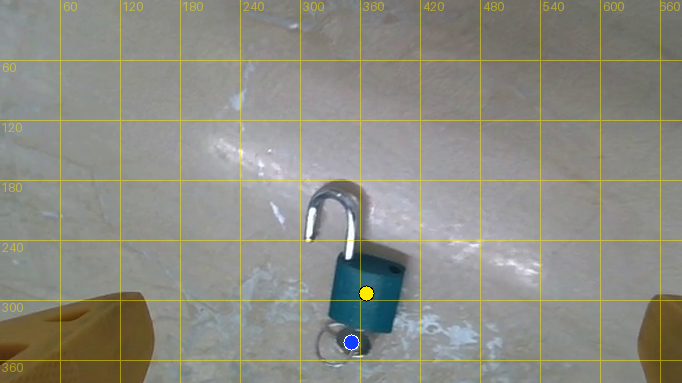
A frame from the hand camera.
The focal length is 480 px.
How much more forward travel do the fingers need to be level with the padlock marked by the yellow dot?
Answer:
60 millimeters
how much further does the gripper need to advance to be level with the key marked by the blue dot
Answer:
63 millimeters
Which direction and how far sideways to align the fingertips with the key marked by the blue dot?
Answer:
Left: 18 millimeters
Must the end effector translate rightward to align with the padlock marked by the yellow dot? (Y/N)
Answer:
N
